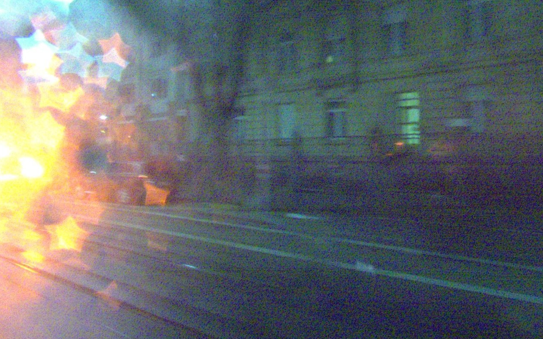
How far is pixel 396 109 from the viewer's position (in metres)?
21.1

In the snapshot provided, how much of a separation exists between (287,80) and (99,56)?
18.6 m

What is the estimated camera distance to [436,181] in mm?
15377

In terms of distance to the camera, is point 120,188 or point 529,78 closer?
point 120,188

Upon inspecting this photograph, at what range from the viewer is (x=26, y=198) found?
33.4ft

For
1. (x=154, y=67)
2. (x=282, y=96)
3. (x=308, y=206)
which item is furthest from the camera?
(x=154, y=67)

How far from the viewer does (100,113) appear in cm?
3504

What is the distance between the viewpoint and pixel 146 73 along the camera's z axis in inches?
1181

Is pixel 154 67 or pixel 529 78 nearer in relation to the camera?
pixel 529 78

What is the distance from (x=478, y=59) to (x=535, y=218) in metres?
9.31

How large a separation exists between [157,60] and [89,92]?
860 cm

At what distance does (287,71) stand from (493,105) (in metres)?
10.0

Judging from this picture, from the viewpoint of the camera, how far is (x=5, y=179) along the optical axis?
990cm

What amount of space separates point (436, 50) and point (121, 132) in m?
23.6

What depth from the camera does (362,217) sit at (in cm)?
1042

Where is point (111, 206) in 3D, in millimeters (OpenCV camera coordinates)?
(-5013, 1129, 13149)

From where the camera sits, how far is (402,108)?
69.1ft

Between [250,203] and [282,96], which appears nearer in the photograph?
[250,203]

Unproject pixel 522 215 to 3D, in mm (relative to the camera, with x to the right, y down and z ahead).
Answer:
(5578, 984, 10036)

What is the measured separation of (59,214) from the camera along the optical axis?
35.5 ft

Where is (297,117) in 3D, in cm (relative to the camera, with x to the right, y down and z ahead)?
(133, -263, 2233)

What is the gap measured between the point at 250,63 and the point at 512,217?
17254 millimetres

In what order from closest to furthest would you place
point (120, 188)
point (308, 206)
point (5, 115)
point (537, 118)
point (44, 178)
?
point (44, 178), point (308, 206), point (120, 188), point (537, 118), point (5, 115)
